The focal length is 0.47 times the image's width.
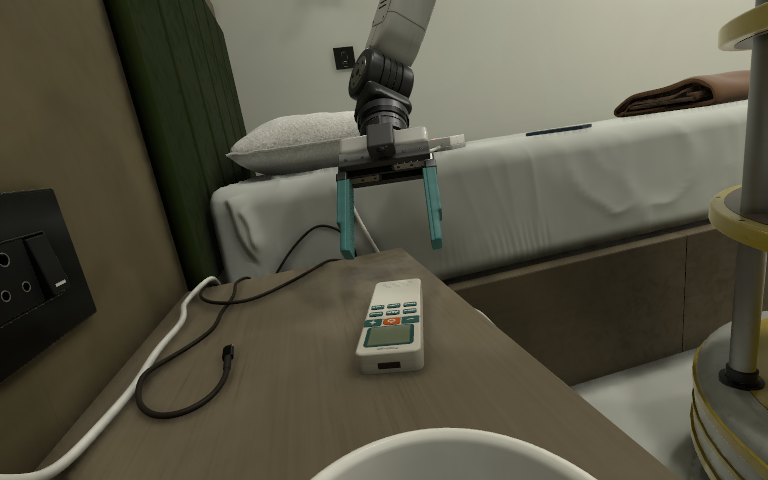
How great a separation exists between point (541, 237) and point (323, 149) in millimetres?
519

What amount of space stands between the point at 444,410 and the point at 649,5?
2.546m

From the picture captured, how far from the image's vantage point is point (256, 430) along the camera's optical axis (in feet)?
0.819

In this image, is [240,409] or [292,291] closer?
[240,409]

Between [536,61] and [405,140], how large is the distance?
1777 millimetres

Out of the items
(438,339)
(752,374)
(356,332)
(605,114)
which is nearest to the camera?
(438,339)

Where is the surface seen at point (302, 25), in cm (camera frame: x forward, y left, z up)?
(160.7, 35.0, 92.2)

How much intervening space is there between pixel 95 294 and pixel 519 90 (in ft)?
6.477

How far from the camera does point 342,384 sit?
285 millimetres

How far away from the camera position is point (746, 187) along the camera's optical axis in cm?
46.0

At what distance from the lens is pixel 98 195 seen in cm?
39.0

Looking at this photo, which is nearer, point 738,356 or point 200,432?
point 200,432

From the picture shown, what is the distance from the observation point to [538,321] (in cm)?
79.4

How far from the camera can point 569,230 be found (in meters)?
0.808

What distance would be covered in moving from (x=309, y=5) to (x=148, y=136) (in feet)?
4.496

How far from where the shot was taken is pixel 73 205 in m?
0.344

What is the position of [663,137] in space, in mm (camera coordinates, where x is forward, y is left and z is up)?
(837, -625, 229)

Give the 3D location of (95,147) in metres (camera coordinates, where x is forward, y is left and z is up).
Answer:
(0.403, 0.311, 0.100)

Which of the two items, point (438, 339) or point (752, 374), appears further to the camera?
point (752, 374)

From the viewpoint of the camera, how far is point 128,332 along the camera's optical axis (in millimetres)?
394

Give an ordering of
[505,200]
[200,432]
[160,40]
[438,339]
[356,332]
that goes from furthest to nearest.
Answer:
[505,200] > [160,40] > [356,332] > [438,339] > [200,432]

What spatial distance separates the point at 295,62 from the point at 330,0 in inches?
11.89

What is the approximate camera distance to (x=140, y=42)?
0.519 meters
